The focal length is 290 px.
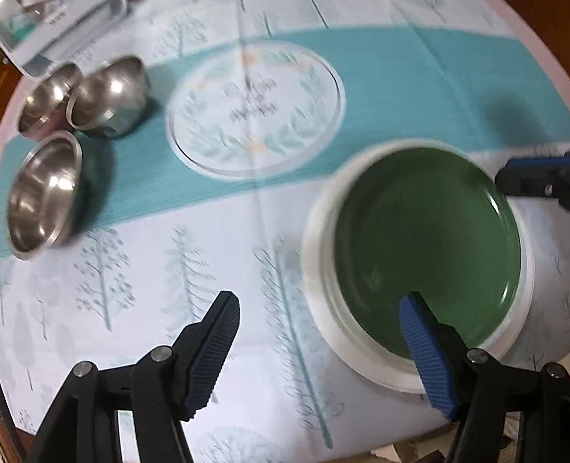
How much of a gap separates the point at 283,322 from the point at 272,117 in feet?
0.676

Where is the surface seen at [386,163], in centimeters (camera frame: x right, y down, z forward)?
(8.3, -5.6, 22.6)

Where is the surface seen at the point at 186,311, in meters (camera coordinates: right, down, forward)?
(-0.090, 0.072, 0.249)

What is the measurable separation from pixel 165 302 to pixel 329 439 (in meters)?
0.193

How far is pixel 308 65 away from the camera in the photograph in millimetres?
315

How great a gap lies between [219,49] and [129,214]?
0.245 metres

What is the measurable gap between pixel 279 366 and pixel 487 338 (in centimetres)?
19.1

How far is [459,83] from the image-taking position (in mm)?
297

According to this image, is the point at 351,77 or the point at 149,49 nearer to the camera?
the point at 351,77

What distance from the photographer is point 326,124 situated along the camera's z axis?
28.9 cm

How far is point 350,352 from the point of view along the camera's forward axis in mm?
224

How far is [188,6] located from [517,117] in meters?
0.557

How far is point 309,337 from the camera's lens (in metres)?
0.236

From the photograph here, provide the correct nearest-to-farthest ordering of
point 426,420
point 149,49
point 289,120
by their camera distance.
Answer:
1. point 426,420
2. point 289,120
3. point 149,49

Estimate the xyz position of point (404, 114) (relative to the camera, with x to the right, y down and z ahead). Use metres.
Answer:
(0.131, -0.130, 0.287)

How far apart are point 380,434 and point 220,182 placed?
0.927ft

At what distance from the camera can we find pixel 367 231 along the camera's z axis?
21.9cm

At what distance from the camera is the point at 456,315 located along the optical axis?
0.216 metres

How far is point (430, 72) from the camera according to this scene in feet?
0.996

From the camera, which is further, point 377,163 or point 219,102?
point 219,102

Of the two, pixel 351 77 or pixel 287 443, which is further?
pixel 351 77

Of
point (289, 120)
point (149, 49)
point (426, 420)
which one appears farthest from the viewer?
point (149, 49)

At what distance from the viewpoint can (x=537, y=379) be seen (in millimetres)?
55
